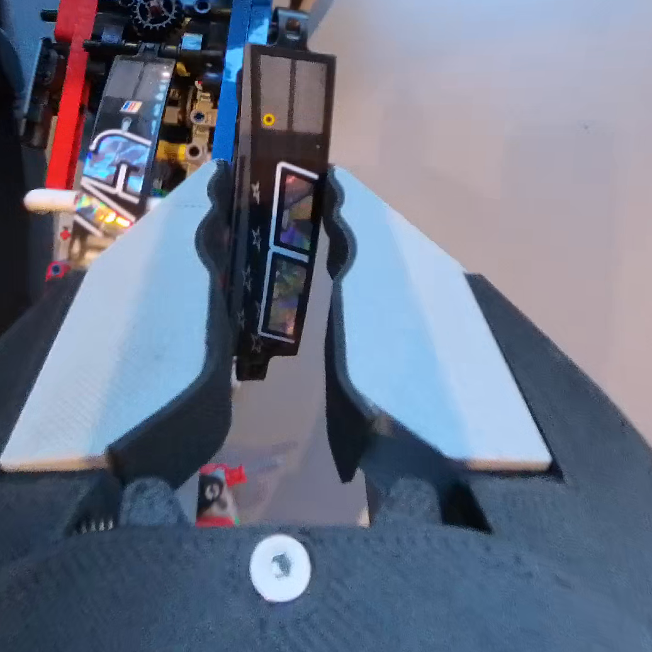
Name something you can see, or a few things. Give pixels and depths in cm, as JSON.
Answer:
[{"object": "long black panel", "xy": [282, 204], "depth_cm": 12.8}, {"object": "car", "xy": [145, 86], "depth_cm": 16.5}]

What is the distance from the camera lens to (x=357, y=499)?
246mm

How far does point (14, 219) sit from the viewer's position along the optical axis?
209 millimetres

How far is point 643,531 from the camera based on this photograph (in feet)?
0.218

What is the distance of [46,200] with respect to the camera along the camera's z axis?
0.548 ft

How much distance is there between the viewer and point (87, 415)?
70 mm

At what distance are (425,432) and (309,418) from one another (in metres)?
0.173

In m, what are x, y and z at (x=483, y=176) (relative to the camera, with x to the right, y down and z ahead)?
(0.075, -0.074, 0.242)

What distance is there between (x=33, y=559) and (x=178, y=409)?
0.023m

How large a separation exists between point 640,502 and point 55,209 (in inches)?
6.99

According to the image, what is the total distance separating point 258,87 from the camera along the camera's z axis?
12.1 cm

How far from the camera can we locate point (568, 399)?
0.079 meters

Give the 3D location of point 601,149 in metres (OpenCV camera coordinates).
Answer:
(0.132, -0.087, 0.245)

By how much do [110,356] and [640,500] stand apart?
71mm

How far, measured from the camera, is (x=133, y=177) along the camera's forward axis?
0.527ft
